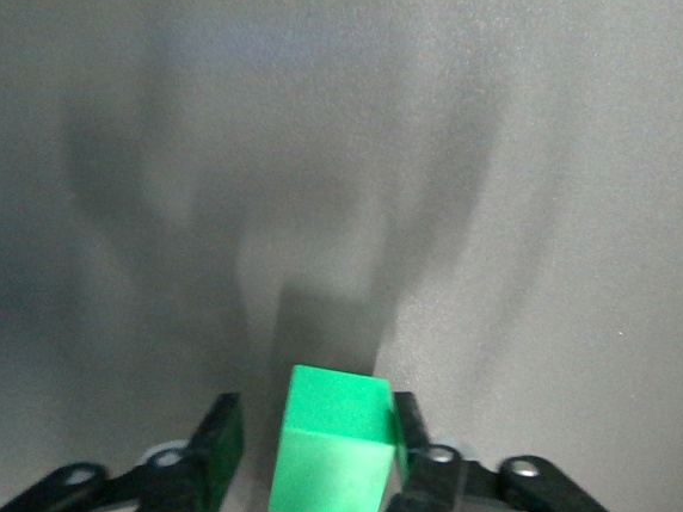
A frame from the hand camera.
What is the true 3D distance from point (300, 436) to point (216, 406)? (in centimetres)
It's about 2.8 cm.
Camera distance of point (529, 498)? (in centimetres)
Roughly 9.6 cm.
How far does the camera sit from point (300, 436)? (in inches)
Its depth is about 5.7 in.
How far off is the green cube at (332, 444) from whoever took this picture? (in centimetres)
14.5 cm, roughly.
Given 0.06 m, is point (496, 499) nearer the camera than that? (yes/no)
No
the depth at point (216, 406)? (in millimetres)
147 mm from the camera.
